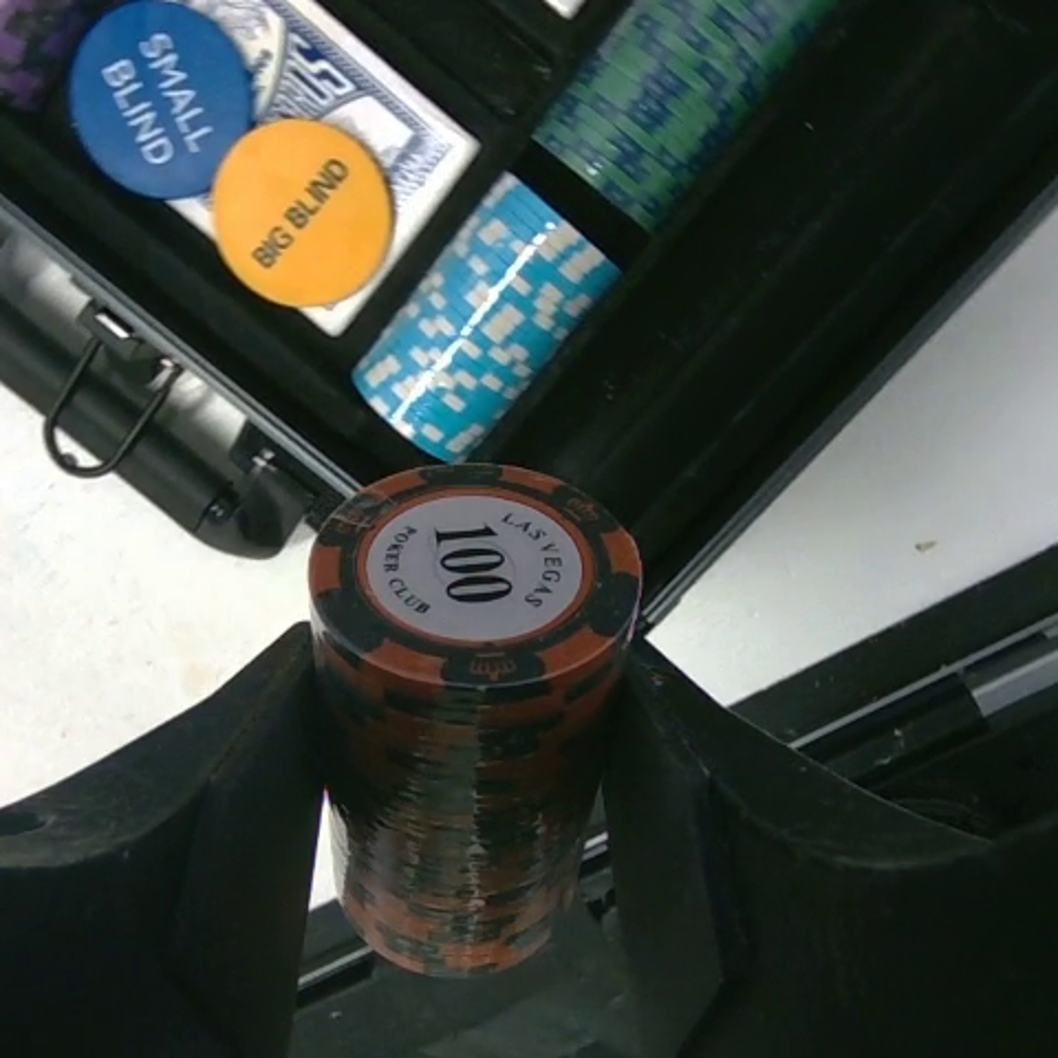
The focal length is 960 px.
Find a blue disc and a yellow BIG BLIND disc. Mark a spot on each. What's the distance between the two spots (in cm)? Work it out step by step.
Blue disc: pixel (162, 93), depth ≈ 24.9 cm
Yellow BIG BLIND disc: pixel (305, 192), depth ≈ 25.1 cm
Offset in the image plane ≈ 4.5 cm
Depth offset = 25.1 - 24.9 = 0.2 cm
Straight-line distance = √(offset in the image plane² + depth offset²) = √(4.5² + 0.2²) = 4.5 cm
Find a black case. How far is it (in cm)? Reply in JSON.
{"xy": [953, 104], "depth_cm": 24.0}
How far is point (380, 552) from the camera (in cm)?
11.7
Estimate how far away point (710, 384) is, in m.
0.266
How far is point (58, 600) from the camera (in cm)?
33.3
